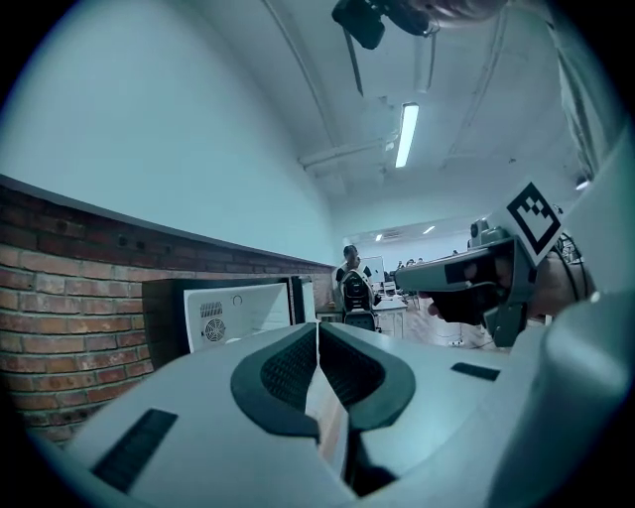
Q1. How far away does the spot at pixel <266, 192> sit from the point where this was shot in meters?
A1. 1.03 m

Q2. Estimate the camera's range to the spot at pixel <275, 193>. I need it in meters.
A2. 1.16 m

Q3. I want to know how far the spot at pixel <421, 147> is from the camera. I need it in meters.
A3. 2.05 m

